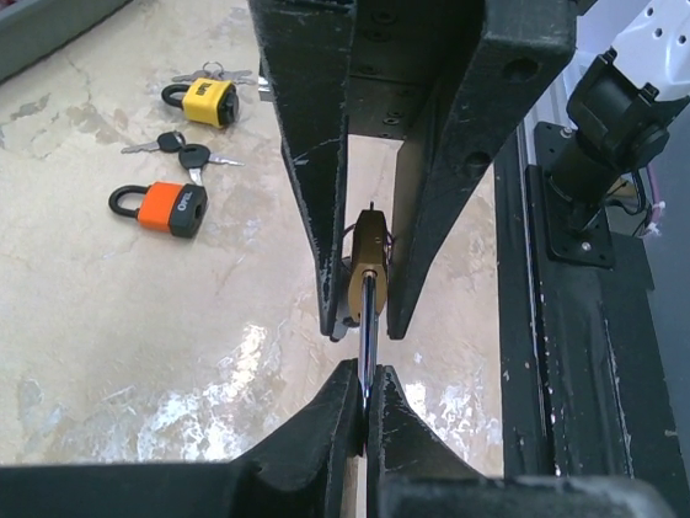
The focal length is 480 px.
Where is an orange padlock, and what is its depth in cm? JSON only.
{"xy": [171, 208], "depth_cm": 37.7}
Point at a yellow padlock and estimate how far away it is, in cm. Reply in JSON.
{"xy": [209, 101], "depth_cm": 43.6}
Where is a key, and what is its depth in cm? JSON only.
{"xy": [169, 143], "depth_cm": 43.0}
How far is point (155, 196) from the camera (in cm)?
38.1
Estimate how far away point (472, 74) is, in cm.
10.8
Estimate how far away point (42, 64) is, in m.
0.451
